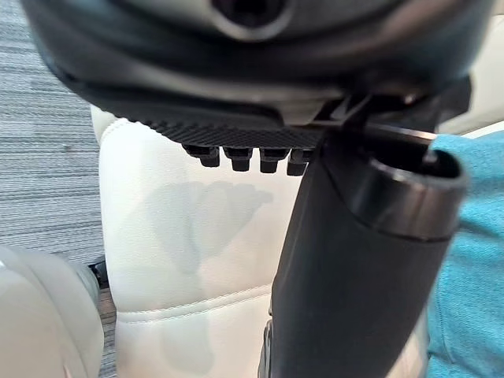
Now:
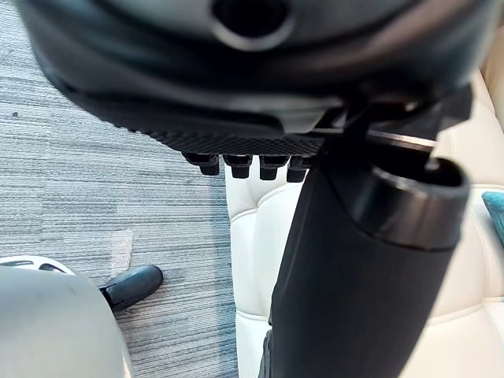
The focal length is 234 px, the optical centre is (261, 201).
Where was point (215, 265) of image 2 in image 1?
hidden
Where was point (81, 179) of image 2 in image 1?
out of view
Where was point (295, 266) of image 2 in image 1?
on the gripper
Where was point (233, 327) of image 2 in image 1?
hidden
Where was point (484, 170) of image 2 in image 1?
hidden
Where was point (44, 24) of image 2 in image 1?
on the gripper
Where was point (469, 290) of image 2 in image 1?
hidden
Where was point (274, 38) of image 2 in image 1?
moved
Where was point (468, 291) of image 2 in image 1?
hidden
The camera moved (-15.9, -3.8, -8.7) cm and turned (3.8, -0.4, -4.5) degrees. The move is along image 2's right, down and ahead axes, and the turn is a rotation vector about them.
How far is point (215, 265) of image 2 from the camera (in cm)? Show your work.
Same point in image 1: hidden, so can't triangulate
Estimated depth ≈ 60.3 cm
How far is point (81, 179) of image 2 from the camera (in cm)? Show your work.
Same point in image 1: out of view, so can't triangulate
Estimated depth ≈ 53.3 cm
